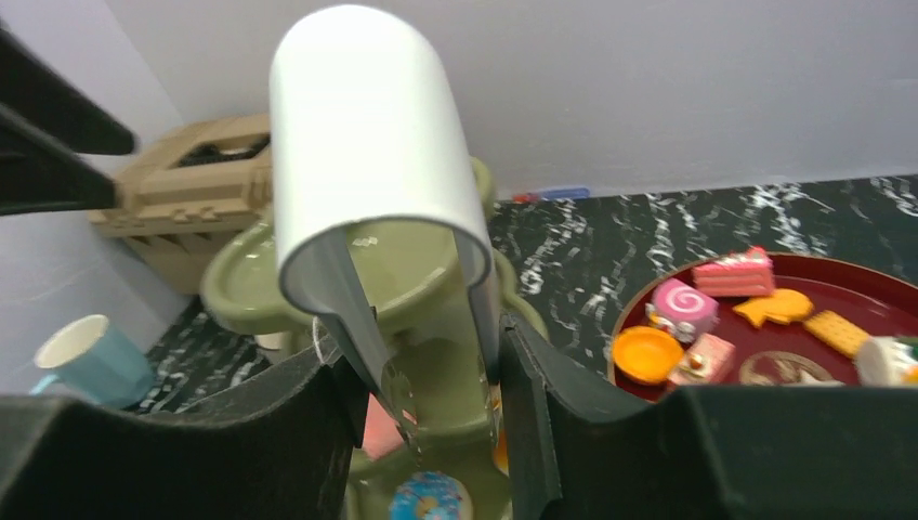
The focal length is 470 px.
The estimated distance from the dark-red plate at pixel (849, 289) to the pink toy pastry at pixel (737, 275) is 108 millimeters.
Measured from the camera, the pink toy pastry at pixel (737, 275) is 476 millimeters away.
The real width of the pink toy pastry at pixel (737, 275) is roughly 43 millimeters.
